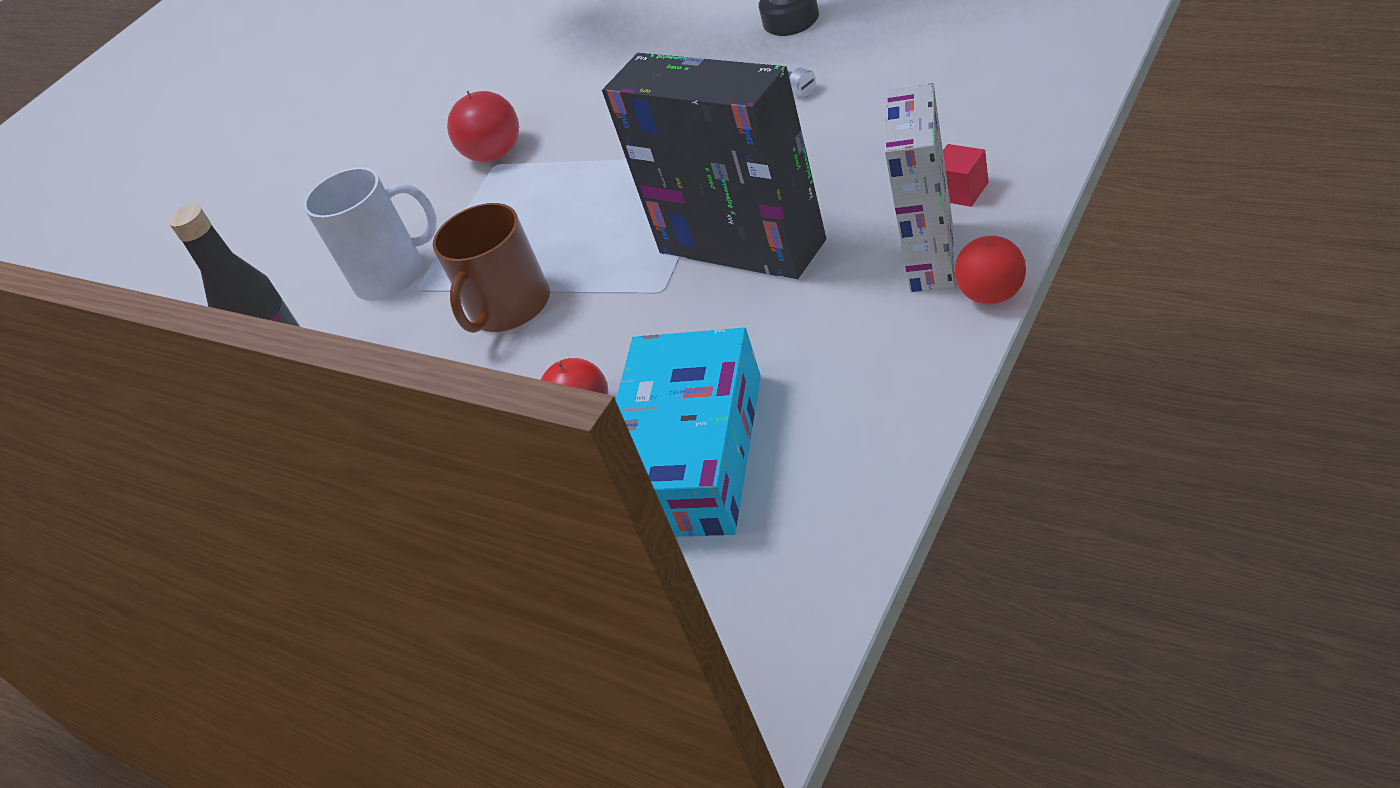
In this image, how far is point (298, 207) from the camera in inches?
58.34

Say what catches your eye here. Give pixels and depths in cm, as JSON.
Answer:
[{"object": "mug", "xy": [368, 231], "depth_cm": 124.8}]

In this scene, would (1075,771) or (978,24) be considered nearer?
(978,24)

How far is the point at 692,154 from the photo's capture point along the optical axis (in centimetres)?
110.0

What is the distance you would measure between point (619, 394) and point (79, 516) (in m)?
0.448

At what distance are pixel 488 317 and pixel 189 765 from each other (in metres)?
0.987

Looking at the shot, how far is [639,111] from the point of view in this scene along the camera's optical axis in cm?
109.5

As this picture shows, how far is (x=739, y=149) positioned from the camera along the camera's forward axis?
1.063m

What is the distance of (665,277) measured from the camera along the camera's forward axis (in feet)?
3.954

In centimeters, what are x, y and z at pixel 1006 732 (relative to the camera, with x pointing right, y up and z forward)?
(44.3, -48.9, 176.8)

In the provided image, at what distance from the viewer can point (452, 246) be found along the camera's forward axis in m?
1.213

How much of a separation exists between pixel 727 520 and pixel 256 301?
487mm

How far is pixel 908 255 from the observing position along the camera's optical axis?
42.21 inches

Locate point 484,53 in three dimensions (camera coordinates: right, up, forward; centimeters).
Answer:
(-28.9, 45.6, 163.9)

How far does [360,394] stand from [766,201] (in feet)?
1.948

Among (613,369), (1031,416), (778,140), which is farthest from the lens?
(1031,416)

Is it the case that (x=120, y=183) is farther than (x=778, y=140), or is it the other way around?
(x=120, y=183)

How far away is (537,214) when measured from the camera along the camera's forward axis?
4.390 ft
